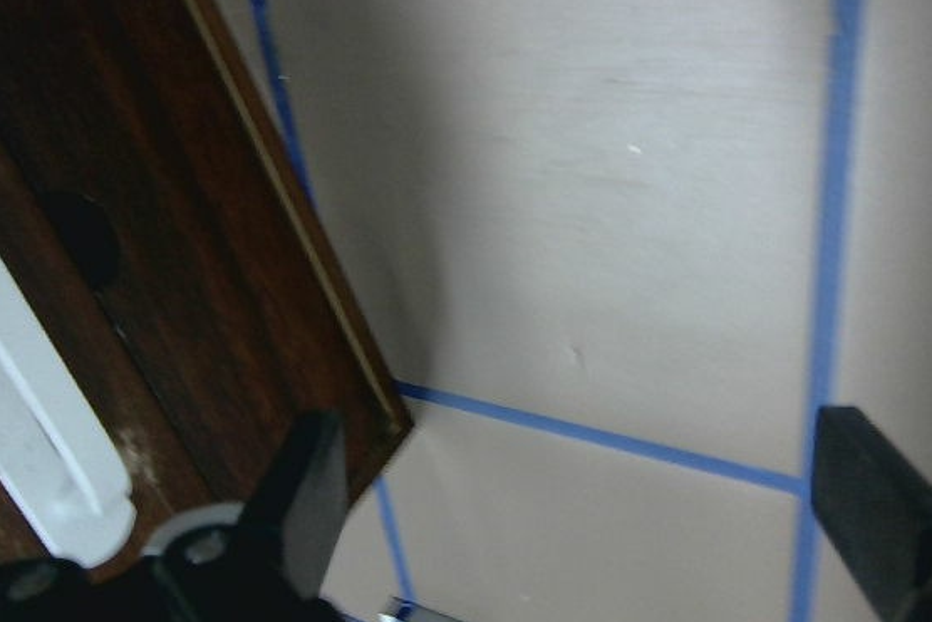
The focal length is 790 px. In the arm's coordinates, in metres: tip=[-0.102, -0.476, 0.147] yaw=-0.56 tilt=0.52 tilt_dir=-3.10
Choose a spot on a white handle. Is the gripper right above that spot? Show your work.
White handle: pixel (39, 435)
Spot straight below the gripper: (742, 154)
Offset right in the picture ≈ -0.180 m
Offset up in the picture ≈ -0.062 m
Picture right, in the arm's axes = (cos(yaw), sin(yaw)) = (cos(-0.56), sin(-0.56)) = (0.847, -0.531)
Picture up, in the arm's axes = (-sin(yaw), cos(yaw)) = (0.531, 0.847)
Move = offset right × picture right + offset up × picture up = -0.180 × (0.847, -0.531) + (-0.062) × (0.531, 0.847) = (-0.185, 0.043) m
New position = tip + move = (-0.102, -0.476) + (-0.185, 0.043) = (-0.287, -0.433) m
Length of the move = √((-0.185)² + 0.043²) = 0.190 m
Lined up (within 0.02 m)? 0.190 ≥ 0.02, so no
